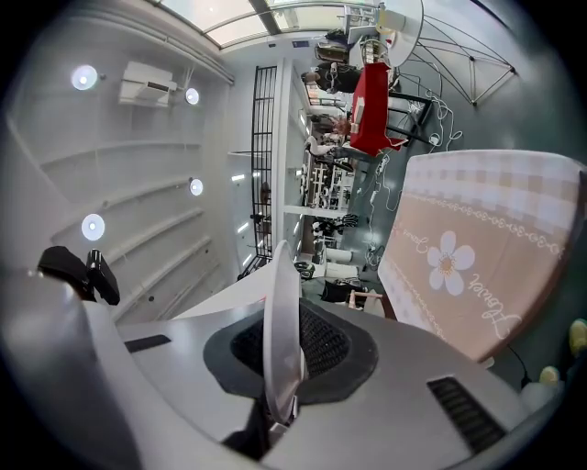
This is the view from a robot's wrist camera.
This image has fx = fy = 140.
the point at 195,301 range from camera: 5.43 meters
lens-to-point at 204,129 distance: 4.20 meters
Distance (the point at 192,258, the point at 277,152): 5.50 meters
